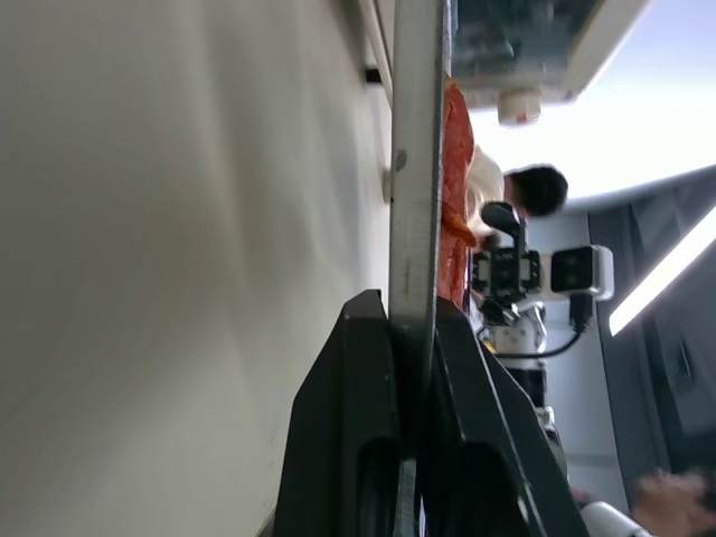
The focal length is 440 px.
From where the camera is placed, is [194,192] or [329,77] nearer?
[194,192]

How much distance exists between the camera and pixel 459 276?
13.4 centimetres

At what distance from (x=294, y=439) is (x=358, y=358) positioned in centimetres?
1.4

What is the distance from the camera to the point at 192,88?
11.1 centimetres

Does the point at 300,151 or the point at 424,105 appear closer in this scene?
the point at 424,105

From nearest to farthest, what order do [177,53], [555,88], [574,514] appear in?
[574,514] → [177,53] → [555,88]

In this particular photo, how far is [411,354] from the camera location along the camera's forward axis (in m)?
0.068

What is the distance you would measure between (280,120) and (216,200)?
0.168 ft

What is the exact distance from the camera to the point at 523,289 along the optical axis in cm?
41.2

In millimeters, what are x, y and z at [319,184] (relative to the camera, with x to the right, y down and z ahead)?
(-17, -38, 197)

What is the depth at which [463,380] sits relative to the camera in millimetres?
63

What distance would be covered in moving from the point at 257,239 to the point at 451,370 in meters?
0.094

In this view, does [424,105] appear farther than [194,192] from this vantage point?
No

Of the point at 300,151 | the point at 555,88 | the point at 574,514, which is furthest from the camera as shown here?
the point at 555,88

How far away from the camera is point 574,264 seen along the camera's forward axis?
39.3 cm

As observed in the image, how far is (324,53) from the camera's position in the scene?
20.4cm

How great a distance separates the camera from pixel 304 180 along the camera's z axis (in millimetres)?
180

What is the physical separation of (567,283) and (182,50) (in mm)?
372

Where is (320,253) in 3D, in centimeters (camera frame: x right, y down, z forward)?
(-1.7, -0.7, 19.9)

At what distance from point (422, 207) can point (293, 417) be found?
3.5 cm

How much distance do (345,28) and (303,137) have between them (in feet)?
0.327

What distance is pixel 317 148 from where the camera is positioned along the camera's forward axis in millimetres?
194

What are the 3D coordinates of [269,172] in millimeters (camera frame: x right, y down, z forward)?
(-30, -33, 149)
